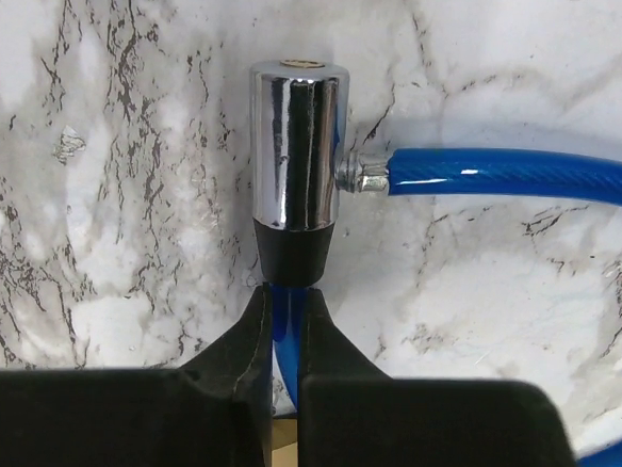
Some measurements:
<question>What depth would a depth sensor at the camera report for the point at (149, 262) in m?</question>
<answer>0.142m</answer>
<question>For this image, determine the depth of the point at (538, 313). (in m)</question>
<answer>0.162m</answer>
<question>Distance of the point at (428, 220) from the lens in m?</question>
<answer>0.139m</answer>
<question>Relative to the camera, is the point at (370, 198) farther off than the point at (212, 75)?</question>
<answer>yes</answer>
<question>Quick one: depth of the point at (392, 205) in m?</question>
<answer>0.136m</answer>
